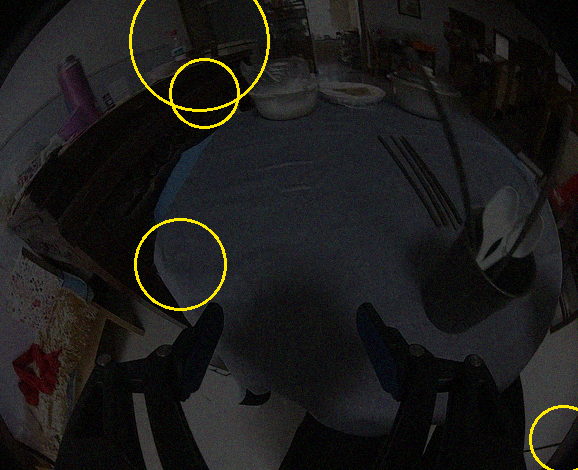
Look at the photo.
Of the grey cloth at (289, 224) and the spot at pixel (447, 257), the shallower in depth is the spot at pixel (447, 257).
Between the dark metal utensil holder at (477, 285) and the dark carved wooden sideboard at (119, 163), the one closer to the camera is the dark metal utensil holder.
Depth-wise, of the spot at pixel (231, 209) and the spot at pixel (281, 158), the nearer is the spot at pixel (231, 209).
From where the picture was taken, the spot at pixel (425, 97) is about 38.3 cm away.
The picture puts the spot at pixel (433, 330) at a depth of 17.4 cm.
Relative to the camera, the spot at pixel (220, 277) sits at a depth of 24.8 cm.
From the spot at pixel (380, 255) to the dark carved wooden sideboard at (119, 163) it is 42.1 cm.
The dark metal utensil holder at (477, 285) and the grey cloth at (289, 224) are 21.9 cm apart.
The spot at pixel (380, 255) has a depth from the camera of 23.4 cm.
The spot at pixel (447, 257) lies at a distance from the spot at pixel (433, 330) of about 7.8 cm.
